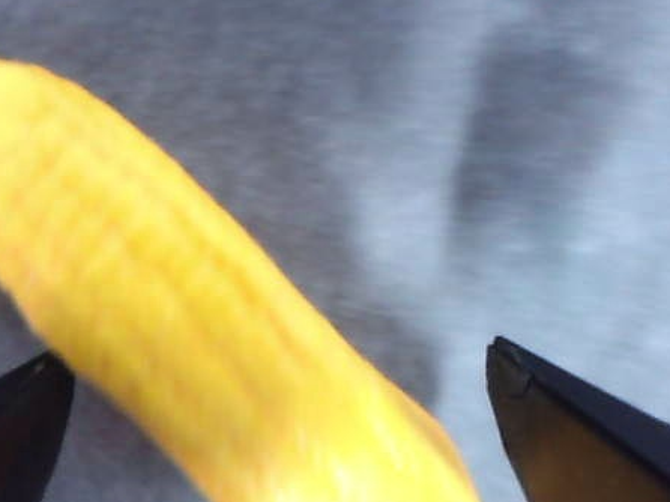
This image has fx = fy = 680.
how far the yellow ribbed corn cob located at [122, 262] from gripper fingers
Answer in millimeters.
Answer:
about 39 mm
